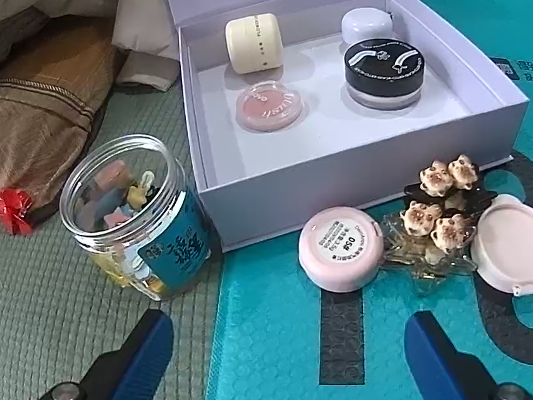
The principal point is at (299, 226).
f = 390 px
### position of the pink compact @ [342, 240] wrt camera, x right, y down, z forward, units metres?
0.029, 0.018, 0.215

